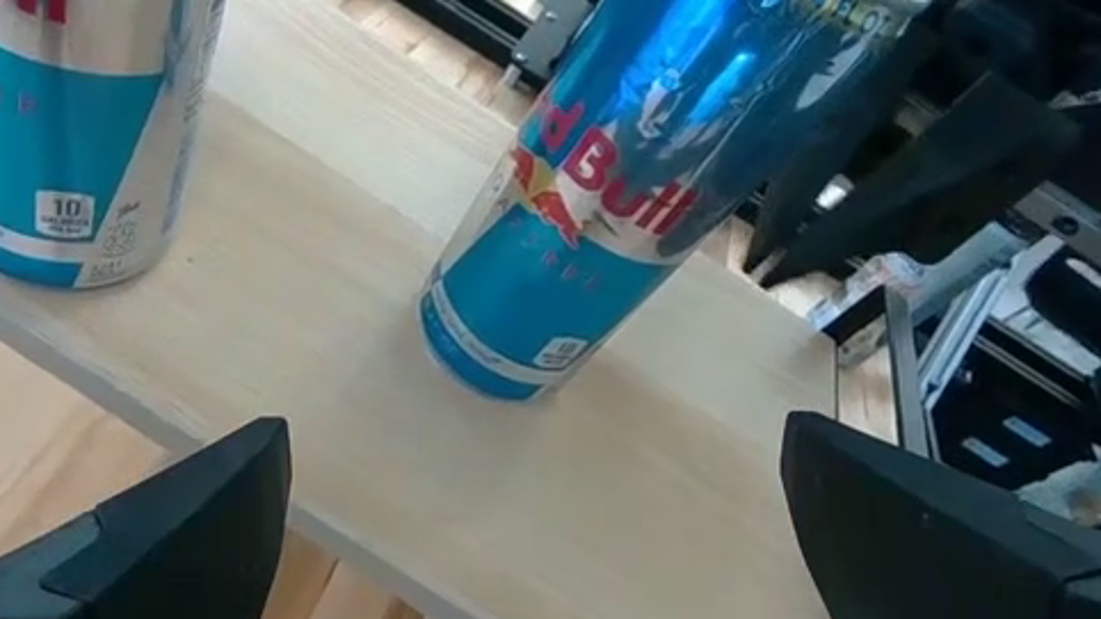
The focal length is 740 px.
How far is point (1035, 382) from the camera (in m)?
0.68
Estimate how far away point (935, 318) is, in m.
0.62
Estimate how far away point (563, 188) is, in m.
0.17
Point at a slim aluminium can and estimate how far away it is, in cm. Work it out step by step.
Pixel: (640, 161)
Edge pixels: (558, 71), (735, 207)
Span in the image = √((735 − 558)² + (207 − 71)²) = 223 px
Actual span ≈ 4.9 cm
Distance from the camera = focal length × actual span / span in the image = 740 × 4.9 / 223 = 16.3 cm
